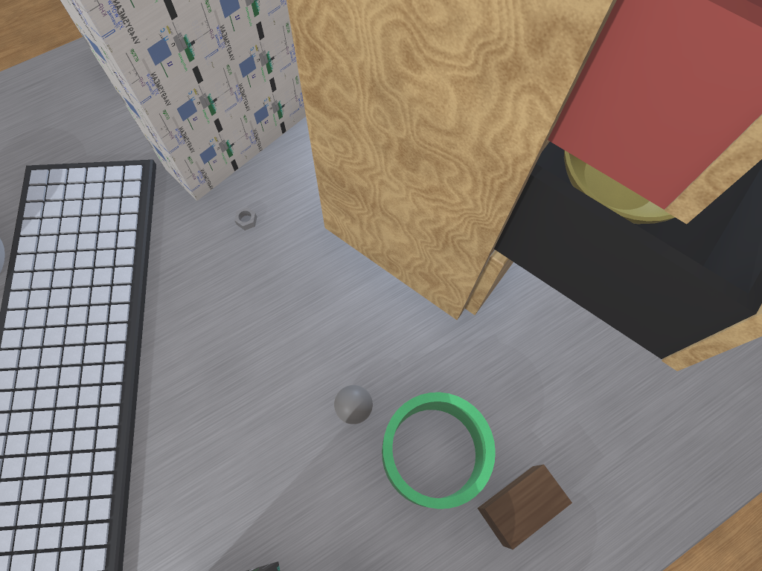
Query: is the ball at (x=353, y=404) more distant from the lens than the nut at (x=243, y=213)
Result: no
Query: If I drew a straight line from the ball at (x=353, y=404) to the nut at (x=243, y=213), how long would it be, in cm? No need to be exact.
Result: 23
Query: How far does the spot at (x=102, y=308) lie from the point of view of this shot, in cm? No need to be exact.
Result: 53
